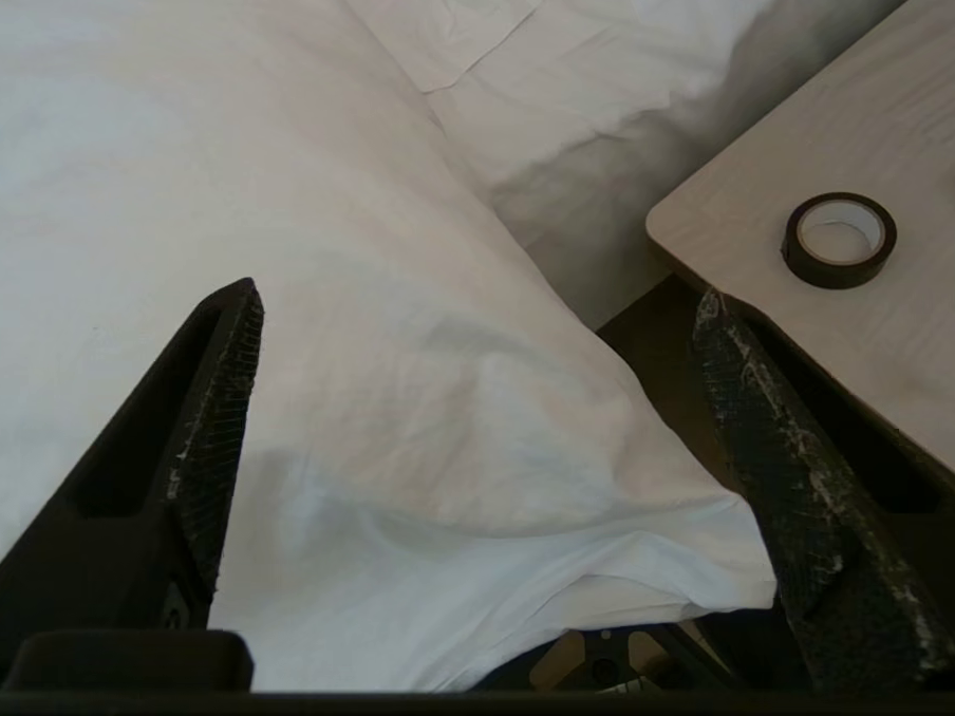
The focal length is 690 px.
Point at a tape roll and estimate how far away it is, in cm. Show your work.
Position in the image: (850, 210)
Edge pixels: (830, 288), (849, 193)
Size in the image = √((849 - 830)² + (288 - 193)²) = 97 px
Physical size ≈ 5.8 cm
Distance from the camera = focal length · physical size / size in the image = 690 · 5.8 / 97 = 41.3 cm
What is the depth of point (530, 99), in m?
0.443
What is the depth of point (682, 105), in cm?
45.6
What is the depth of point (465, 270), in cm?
34.1
